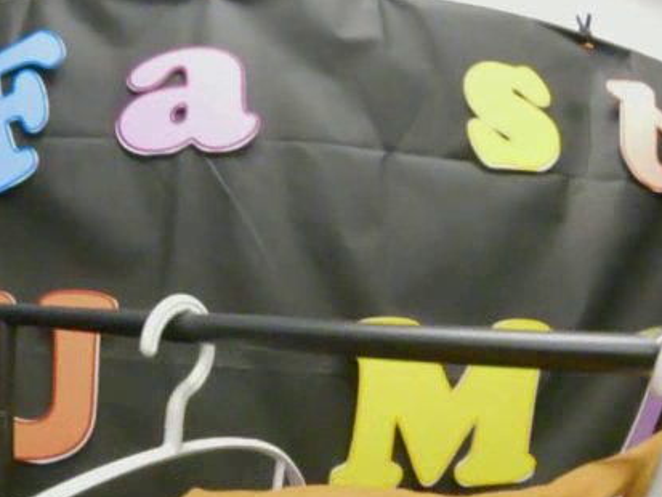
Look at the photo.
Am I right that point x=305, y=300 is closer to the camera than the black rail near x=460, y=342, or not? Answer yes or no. No.
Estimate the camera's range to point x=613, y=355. 0.17 metres.
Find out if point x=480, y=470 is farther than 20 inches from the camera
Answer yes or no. Yes.
